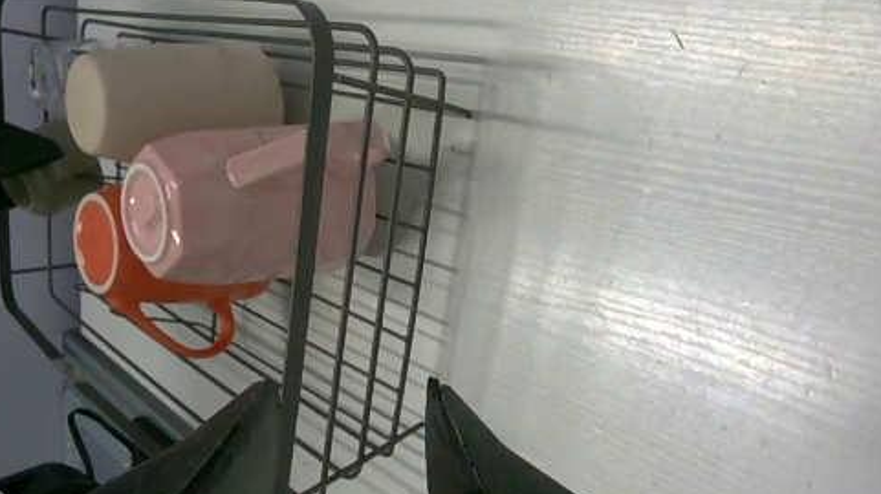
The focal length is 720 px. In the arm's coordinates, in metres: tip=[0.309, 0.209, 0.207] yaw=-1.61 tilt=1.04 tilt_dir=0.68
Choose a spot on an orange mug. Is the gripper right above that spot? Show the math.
Orange mug: at (114, 271)
Going straight down, the gripper lands at: (741, 302)
Offset right in the picture ≈ -0.279 m
Offset up in the picture ≈ -0.002 m
Picture right, in the arm's axes = (cos(yaw), sin(yaw)) = (cos(-1.61), sin(-1.61)) = (-0.039, -0.999)
Picture up, in the arm's axes = (-sin(yaw), cos(yaw)) = (0.999, -0.039)
Move = offset right * picture right + offset up * picture up = -0.279 * (-0.039, -0.999) + (-0.002) * (0.999, -0.039) = (0.009, 0.279) m
Target = tip + move = (0.309, 0.209) + (0.009, 0.279) = (0.318, 0.488) m
Length of the move = sqrt(0.009^2 + 0.279^2) = 0.279 m
Lined up (within 0.02 m)? 0.279 >= 0.02, so no
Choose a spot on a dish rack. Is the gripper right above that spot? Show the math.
Dish rack: at (317, 64)
Going straight down, the gripper lands at: (741, 302)
Offset right in the picture ≈ -0.113 m
Offset up in the picture ≈ 0.089 m
Picture right, in the arm's axes = (cos(yaw), sin(yaw)) = (cos(-1.61), sin(-1.61)) = (-0.039, -0.999)
Picture up, in the arm's axes = (-sin(yaw), cos(yaw)) = (0.999, -0.039)
Move = offset right * picture right + offset up * picture up = -0.113 * (-0.039, -0.999) + 0.089 * (0.999, -0.039) = (0.093, 0.109) m
Target = tip + move = (0.309, 0.209) + (0.093, 0.109) = (0.402, 0.318) m
Length of the move = sqrt(0.093^2 + 0.109^2) = 0.143 m
Lined up (within 0.02 m)? 0.143 >= 0.02, so no
